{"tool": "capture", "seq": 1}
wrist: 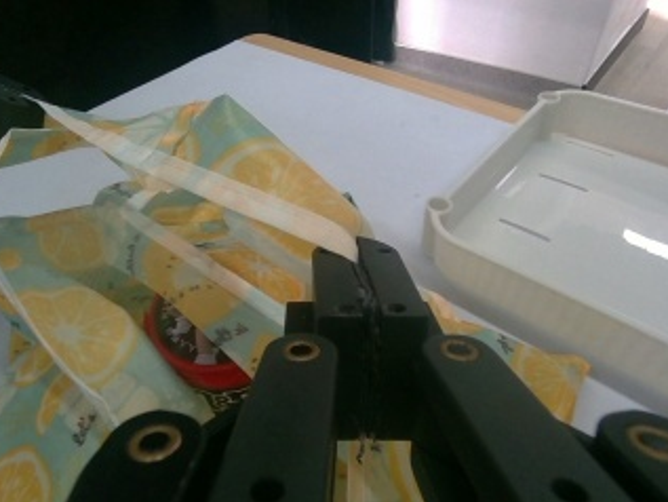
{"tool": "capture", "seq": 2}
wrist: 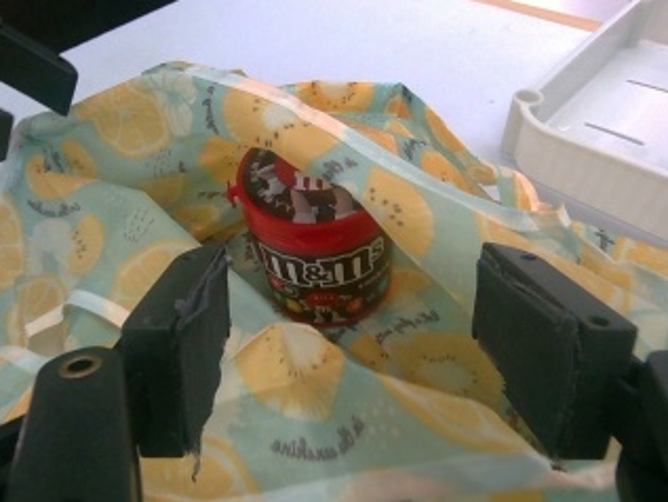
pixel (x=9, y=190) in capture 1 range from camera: 0.378 m
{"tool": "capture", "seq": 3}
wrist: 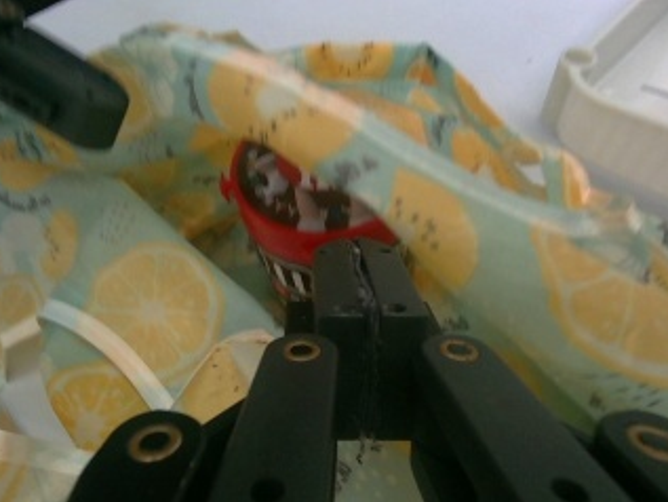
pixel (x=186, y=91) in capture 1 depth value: 0.489 m
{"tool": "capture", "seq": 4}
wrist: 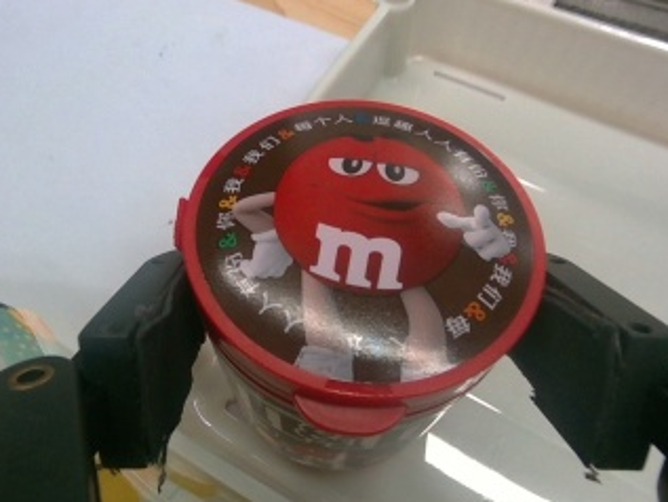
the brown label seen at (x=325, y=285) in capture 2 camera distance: 0.190 m
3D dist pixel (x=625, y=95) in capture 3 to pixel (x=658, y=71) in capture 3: 0.031 m
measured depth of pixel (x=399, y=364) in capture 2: 0.201 m
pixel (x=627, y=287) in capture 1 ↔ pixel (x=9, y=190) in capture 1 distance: 0.469 m
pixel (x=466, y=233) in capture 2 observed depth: 0.129 m
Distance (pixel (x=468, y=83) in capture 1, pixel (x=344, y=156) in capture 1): 1.588 m
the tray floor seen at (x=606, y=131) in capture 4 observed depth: 0.206 m
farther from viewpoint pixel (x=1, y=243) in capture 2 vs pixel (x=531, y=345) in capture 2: pixel (x=1, y=243) in capture 2
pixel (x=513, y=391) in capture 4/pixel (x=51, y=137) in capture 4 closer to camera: pixel (x=513, y=391) in capture 4
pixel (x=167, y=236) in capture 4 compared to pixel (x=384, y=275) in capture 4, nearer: pixel (x=384, y=275) in capture 4
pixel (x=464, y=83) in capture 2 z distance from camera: 0.343 m
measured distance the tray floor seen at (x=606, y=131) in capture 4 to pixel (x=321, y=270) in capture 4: 0.185 m
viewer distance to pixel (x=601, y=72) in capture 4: 0.195 m
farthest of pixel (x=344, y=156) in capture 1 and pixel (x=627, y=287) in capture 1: pixel (x=344, y=156) in capture 1
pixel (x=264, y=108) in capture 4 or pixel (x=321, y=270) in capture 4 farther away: pixel (x=264, y=108) in capture 4
